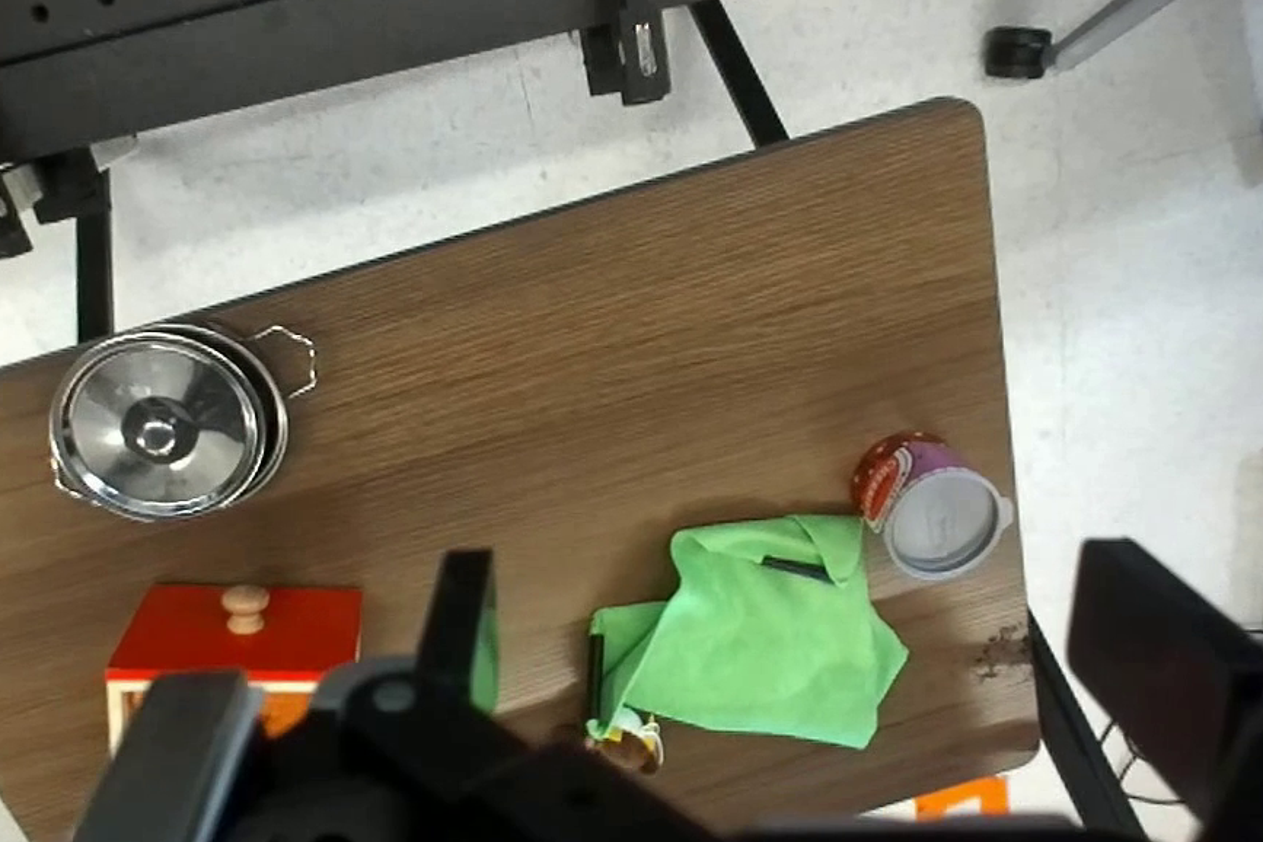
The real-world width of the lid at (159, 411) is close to 9.5 cm.
